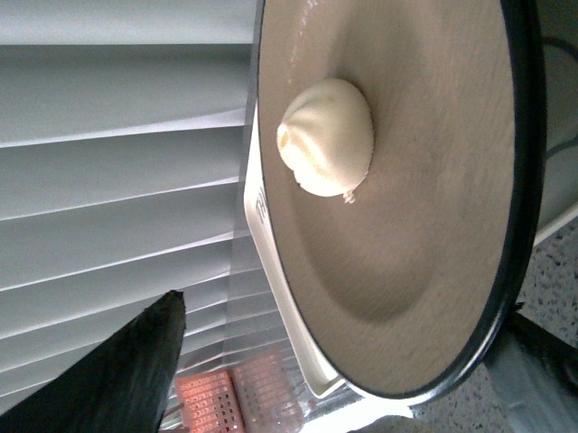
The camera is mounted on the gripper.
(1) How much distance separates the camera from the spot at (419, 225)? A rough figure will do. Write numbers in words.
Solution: fifteen centimetres
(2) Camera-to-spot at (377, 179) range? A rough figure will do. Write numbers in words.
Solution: seventeen centimetres
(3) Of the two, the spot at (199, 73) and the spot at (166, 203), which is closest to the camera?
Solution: the spot at (199, 73)
